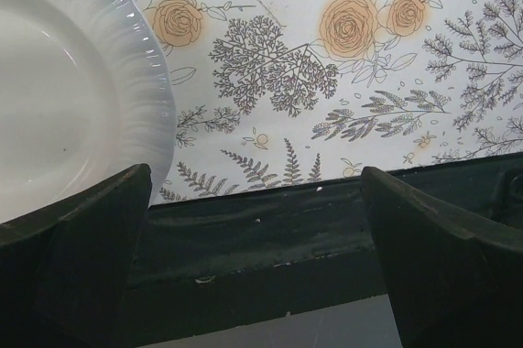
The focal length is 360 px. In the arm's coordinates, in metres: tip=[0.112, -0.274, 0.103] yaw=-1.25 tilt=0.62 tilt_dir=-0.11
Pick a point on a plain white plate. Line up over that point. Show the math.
Plain white plate: pixel (73, 100)
Where the gripper would land: (217, 118)
Error right in the image: about -0.080 m
Error up in the image: about 0.019 m
Image right, in the arm's axes = (cos(yaw), sin(yaw)) = (cos(-1.25), sin(-1.25)) = (0.315, -0.949)
Image up, in the arm's axes = (-sin(yaw), cos(yaw)) = (0.949, 0.315)
Move = error right * image right + error up * image up = -0.080 * (0.315, -0.949) + 0.019 * (0.949, 0.315) = (-0.007, 0.082) m
Target = tip + move = (0.112, -0.274) + (-0.007, 0.082) = (0.105, -0.192) m
Distance to move = sqrt((-0.007)^2 + 0.082^2) = 0.082 m
Lined up already (within 0.02 m)? 0.082 >= 0.02, so no
